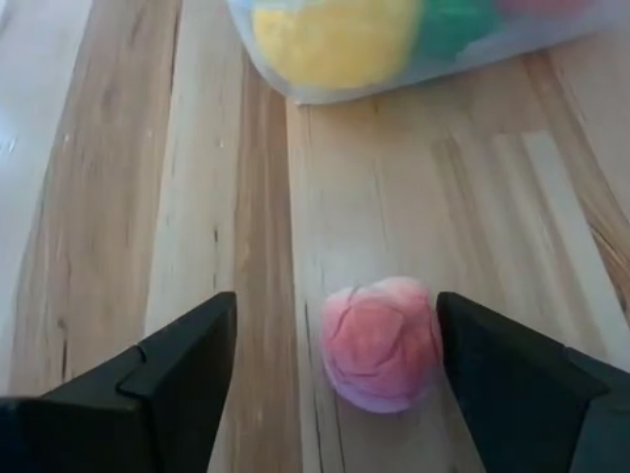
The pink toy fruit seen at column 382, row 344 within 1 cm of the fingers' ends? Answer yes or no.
no
